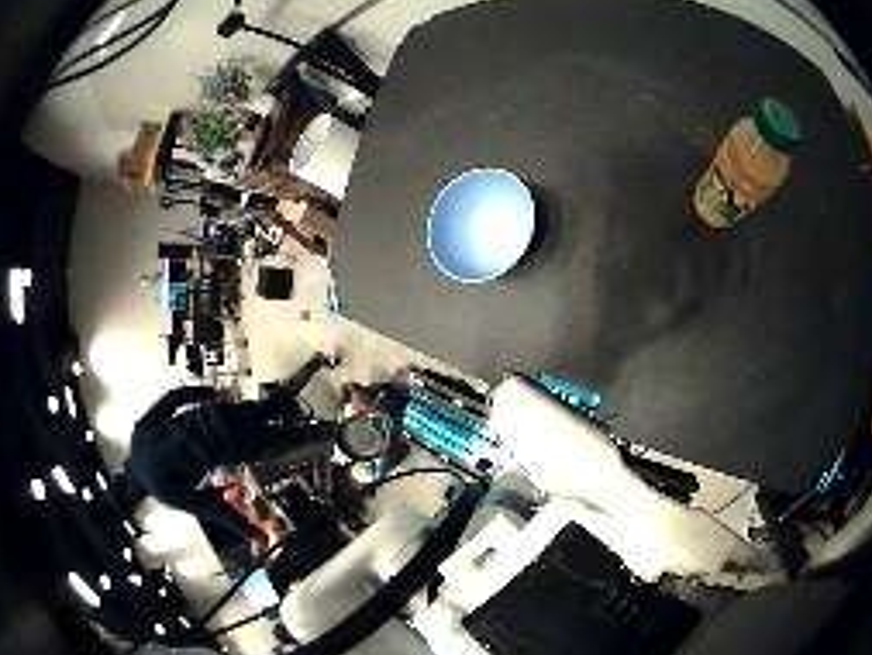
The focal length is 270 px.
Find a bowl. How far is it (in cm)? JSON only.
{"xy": [480, 225], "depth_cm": 42.0}
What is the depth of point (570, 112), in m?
0.351
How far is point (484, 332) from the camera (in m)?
0.426
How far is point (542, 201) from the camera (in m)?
0.383
